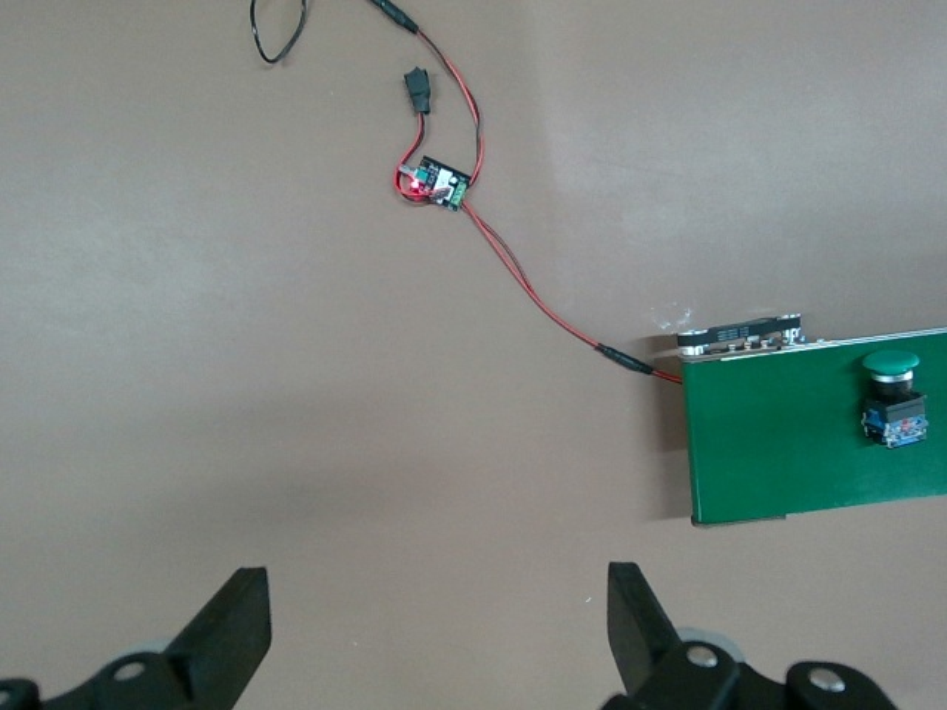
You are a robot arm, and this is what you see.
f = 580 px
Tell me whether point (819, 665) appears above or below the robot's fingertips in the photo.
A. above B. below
B
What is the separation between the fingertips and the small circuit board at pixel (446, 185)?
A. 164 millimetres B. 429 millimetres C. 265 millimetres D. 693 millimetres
B
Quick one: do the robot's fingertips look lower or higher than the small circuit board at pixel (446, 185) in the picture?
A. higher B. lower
B
